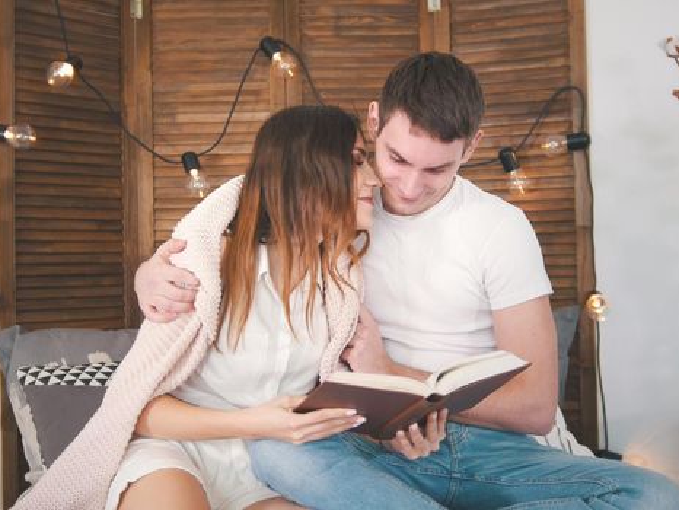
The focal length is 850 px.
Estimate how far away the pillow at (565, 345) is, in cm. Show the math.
Opposite edges: (561, 306), (561, 402)
Actual span ≈ 29.6 cm
Span in pixels = 402 − 306 = 96 px
Depth = focal length × actual span / span in pixels = 850 × 29.6 / 96 = 262.1 cm
